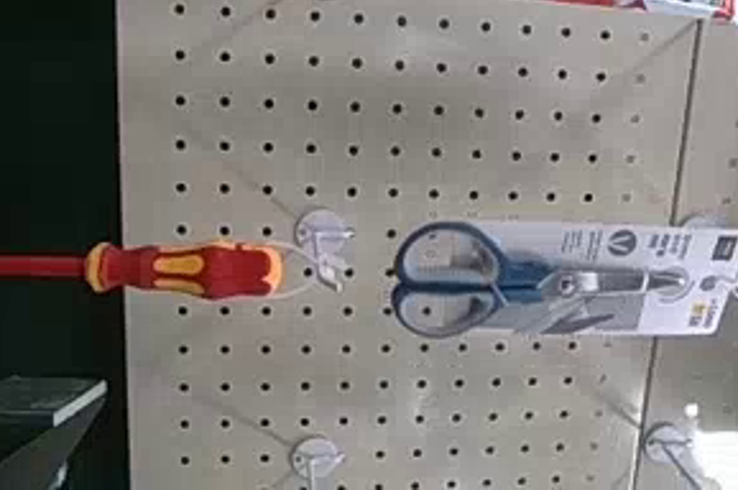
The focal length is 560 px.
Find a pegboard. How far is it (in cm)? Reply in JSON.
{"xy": [402, 105], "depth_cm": 37.9}
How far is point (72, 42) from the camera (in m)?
0.360
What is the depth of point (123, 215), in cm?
37.2
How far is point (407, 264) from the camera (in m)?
0.309
